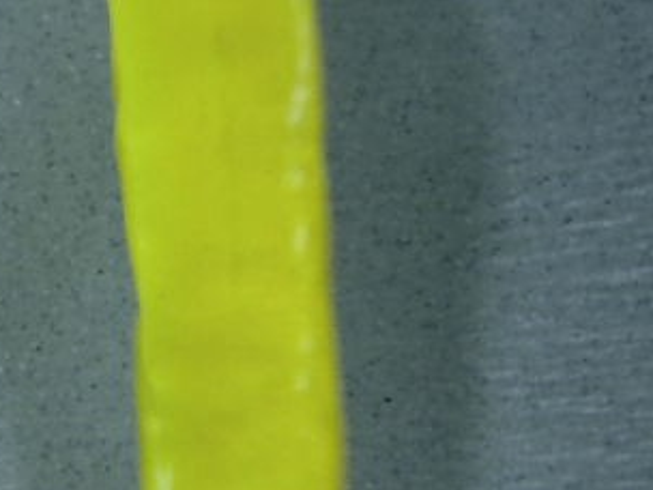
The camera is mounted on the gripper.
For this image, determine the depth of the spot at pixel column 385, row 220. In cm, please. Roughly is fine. 20 centimetres.
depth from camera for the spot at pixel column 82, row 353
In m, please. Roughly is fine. 0.19 metres.
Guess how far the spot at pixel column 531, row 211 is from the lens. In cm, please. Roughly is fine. 20 centimetres.
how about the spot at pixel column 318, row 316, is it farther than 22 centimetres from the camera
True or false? False.
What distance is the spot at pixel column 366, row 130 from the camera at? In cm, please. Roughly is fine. 20 centimetres.
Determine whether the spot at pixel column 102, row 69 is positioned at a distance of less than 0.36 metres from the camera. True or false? True.
